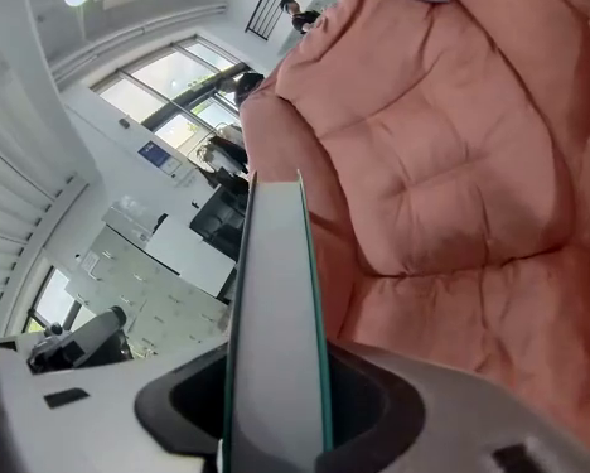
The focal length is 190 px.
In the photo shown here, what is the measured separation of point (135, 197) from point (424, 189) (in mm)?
3014

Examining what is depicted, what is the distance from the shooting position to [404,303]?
0.30 meters

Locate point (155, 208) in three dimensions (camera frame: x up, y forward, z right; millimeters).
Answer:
(407, 2210, -1894)

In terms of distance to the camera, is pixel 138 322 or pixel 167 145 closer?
pixel 138 322

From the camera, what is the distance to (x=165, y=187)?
234.7 centimetres

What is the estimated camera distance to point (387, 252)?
1.105ft

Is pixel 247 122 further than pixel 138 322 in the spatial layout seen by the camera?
No

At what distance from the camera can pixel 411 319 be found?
28.1cm

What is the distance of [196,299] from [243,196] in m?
1.62

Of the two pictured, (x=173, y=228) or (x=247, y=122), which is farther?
(x=173, y=228)

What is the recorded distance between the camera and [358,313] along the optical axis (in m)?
0.33

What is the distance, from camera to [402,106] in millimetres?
250

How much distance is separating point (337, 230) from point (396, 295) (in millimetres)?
164

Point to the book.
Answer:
[276,305]

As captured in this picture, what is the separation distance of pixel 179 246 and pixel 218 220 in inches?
28.40

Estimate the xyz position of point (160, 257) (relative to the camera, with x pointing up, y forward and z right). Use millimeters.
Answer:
(-234, 1881, -1548)

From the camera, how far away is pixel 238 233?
2.49m

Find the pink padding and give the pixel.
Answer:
(478, 179)

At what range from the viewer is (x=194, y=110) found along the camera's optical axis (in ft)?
9.78
